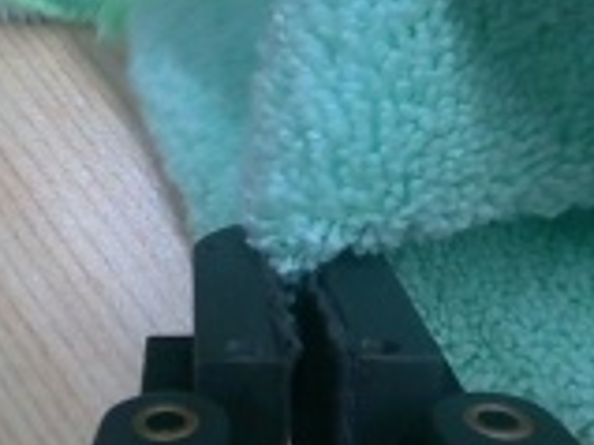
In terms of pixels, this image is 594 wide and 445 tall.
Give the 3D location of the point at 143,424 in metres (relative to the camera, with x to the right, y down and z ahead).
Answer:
(-0.013, 0.018, 0.069)

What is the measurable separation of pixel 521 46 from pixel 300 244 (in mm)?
35

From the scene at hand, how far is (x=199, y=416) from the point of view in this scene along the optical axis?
70mm

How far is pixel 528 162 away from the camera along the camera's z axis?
102mm

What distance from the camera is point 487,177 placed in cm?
10.1

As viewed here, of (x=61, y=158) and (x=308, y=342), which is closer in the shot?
(x=308, y=342)

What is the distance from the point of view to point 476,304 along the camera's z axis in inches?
4.32

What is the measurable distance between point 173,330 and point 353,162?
4.6 centimetres

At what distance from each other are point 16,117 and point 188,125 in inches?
1.52

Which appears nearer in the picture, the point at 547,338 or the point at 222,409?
the point at 222,409

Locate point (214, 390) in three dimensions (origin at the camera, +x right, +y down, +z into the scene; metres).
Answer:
(-0.008, 0.016, 0.075)

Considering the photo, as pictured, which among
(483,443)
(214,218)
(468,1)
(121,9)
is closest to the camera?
(483,443)

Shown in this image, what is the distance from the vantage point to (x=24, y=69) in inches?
5.78

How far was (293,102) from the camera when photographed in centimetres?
9.5

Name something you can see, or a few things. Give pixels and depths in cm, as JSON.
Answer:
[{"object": "cloth", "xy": [543, 110], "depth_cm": 10.1}]

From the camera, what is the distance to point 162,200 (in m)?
0.132

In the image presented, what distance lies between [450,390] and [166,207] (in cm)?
6.7

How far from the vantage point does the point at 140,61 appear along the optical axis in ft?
0.434
